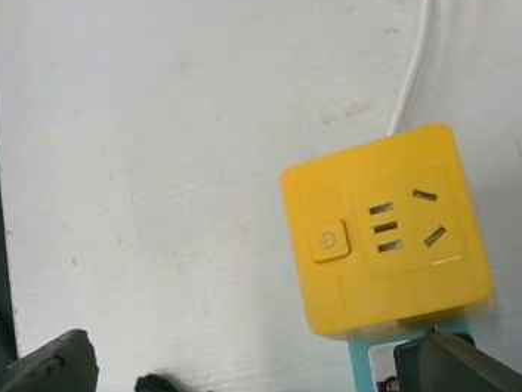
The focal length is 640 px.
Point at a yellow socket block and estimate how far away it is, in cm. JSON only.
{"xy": [391, 262], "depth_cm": 19.2}
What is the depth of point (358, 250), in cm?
19.6
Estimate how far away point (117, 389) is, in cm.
31.2
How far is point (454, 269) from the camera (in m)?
0.186
